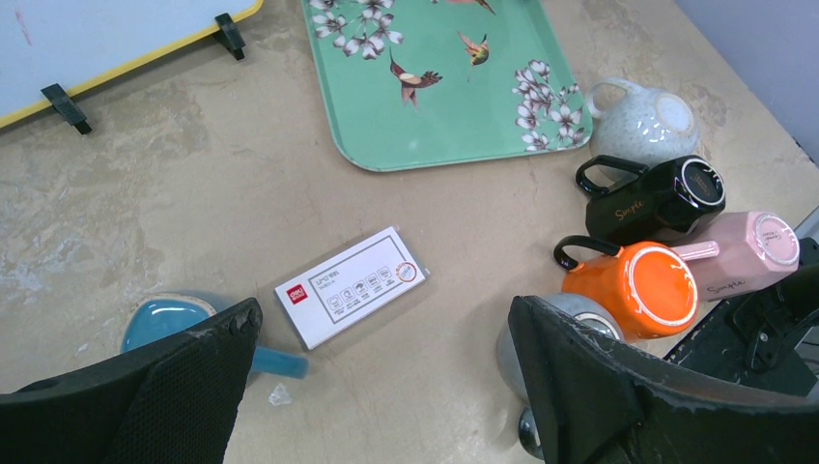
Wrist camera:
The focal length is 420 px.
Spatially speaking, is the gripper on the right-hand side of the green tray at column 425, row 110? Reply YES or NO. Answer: NO
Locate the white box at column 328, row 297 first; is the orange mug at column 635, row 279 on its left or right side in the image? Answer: right
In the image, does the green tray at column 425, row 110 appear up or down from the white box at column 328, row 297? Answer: up
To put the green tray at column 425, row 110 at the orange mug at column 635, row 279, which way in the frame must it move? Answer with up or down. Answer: down
